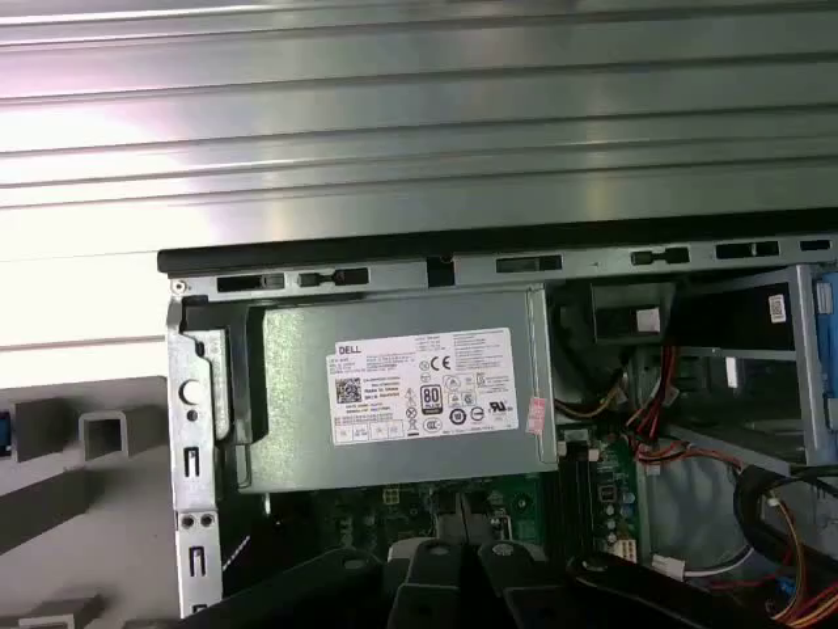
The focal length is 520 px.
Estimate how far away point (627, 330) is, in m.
0.223
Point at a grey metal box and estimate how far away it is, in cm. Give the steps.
Position in the image: (297, 457)
Opposite edges: (267, 398), (550, 376)
Size in pixels = sqrt((550 - 267)**2 + (398 - 376)**2) = 284 px
Physical size ~ 11.8 cm
Depth = focal length * physical size / size in pixels = 520 * 11.8 / 284 = 21.6 cm
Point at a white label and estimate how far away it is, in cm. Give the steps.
Position in the image: (428, 385)
Opposite edges: (329, 394), (514, 378)
Size in pixels = sqrt((514 - 329)**2 + (394 - 378)**2) = 186 px
Physical size ~ 7.7 cm
Depth = focal length * physical size / size in pixels = 520 * 7.7 / 186 = 21.5 cm
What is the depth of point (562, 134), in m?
0.379
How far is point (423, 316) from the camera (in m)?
0.217
